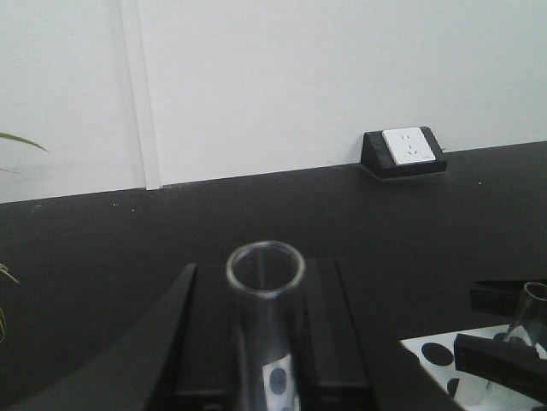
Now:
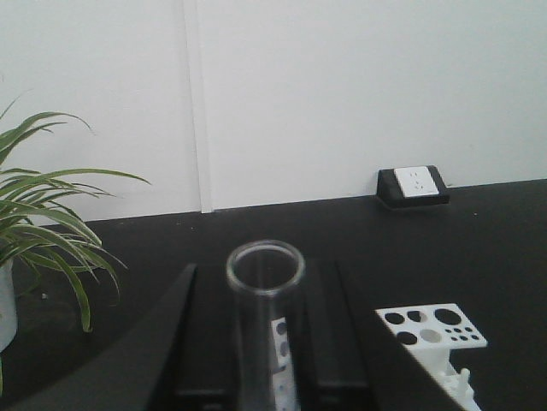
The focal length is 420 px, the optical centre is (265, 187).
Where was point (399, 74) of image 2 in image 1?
[392, 11]
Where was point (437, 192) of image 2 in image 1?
[433, 157]
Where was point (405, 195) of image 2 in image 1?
[397, 163]
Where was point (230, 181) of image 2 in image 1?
[182, 148]
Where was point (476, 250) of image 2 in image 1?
[490, 229]
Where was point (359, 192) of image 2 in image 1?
[340, 159]
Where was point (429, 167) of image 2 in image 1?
[422, 128]
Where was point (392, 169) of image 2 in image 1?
[380, 132]
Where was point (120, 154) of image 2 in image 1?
[29, 114]
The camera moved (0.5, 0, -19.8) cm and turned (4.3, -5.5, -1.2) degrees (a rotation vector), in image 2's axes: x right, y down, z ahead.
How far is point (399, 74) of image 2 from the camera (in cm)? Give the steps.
Same point in image 1: (392, 11)
Lens distortion: small
Without the rotation = (392, 11) rotated by (-4.3, 5.5, 1.2) degrees = (437, 45)
Parallax in x = 437 - 399 = 38 px
Pixels from centre = 437 - 265 = 172 px
Depth = (focal length × move right - pixels from centre × move ahead) / parallax = (420 × 0.5 - 172 × (-19.8)) / 38 = (210 - (-3405.6)) / 38 = 3615.6 / 38 = 95.1 cm
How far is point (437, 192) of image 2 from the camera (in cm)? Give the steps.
Same point in image 1: (433, 157)
Lens distortion: small
Without the rotation = (433, 157) rotated by (-4.3, 5.5, 1.2) degrees = (482, 192)
Parallax in x = 482 - 437 = 45 px
Pixels from centre = 482 - 265 = 217 px
Depth = (focal length × move right - pixels from centre × move ahead) / parallax = (420 × 0.5 - 217 × (-19.8)) / 45 = (210 - (-4296.6)) / 45 = 4506.6 / 45 = 100.1 cm
